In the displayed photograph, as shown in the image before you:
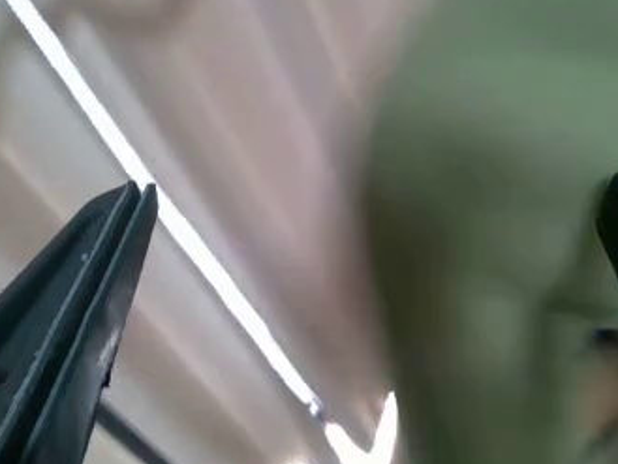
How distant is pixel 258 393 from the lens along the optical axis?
1000mm

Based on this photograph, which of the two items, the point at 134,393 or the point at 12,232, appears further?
the point at 134,393

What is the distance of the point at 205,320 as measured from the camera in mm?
871

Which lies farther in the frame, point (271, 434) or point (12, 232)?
point (271, 434)

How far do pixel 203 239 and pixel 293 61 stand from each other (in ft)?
0.801

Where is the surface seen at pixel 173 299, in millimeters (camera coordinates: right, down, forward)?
(-181, 90, 841)

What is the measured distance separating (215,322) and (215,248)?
0.132m

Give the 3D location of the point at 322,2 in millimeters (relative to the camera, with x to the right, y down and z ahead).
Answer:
(15, -269, 722)

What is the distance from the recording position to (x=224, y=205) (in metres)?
0.783

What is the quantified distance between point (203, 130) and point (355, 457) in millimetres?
750

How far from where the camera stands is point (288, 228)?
87.8cm

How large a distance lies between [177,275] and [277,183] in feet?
0.576

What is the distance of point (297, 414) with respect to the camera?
105.1cm

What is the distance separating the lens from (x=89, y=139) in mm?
651

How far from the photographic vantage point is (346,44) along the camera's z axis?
758 millimetres

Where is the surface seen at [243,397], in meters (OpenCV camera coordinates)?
(-0.106, 0.266, 1.012)

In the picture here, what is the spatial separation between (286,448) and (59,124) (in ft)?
2.385

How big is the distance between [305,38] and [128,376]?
1.704ft

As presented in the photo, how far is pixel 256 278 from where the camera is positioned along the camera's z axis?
86.3 cm

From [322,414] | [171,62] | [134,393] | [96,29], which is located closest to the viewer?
[96,29]

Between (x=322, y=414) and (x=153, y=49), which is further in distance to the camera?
(x=322, y=414)

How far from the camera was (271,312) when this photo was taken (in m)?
0.908

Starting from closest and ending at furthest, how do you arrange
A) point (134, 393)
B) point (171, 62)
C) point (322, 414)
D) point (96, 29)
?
1. point (96, 29)
2. point (171, 62)
3. point (134, 393)
4. point (322, 414)
